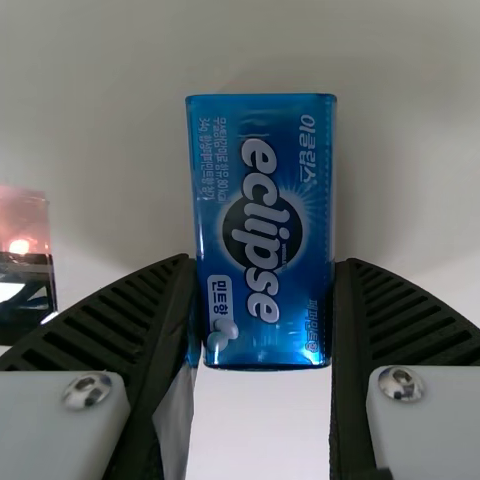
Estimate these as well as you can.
Measure the blue box for me, longest side. (Unit: cm) Leave out the unit.
8
Quick check: width of the blue box in cm? Leave out the unit.
4
How far into the scene is the blue box, counting from the camera in cm? Leave out the unit.
10
